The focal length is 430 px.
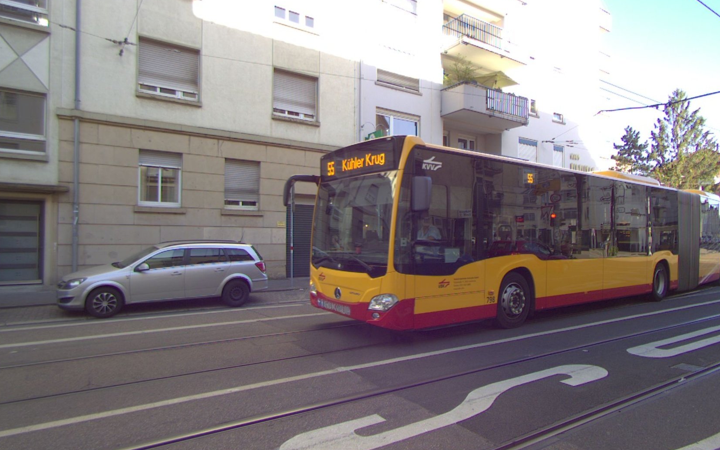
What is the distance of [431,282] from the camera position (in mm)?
6021

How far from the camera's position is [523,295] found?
7.38m

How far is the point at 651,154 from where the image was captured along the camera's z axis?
175 ft

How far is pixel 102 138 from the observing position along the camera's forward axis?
1232 centimetres

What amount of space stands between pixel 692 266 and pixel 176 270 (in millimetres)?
13814

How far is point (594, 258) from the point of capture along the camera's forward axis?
341 inches

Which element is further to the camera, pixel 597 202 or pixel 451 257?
pixel 597 202

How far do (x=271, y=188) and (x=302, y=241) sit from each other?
225cm

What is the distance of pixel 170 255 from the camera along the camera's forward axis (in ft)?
36.1

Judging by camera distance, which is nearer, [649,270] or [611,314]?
[611,314]

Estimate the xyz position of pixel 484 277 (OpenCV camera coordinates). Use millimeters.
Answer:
(1966, 799, 6661)

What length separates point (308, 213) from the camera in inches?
631

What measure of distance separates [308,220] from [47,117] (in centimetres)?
818

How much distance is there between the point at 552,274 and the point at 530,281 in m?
0.62

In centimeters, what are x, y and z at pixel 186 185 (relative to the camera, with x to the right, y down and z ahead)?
(-541, -117, 1350)

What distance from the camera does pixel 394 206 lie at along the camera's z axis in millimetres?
7514

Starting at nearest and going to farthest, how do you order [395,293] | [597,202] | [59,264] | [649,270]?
[395,293], [649,270], [59,264], [597,202]

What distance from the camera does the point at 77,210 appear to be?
39.4 ft

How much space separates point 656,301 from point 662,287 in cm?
154

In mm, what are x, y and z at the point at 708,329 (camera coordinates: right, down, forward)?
(5602, 1617, 6680)

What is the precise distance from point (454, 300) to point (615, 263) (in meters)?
5.18

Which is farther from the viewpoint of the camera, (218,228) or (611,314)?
(218,228)

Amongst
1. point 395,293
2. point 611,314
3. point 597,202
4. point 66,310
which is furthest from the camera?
point 597,202
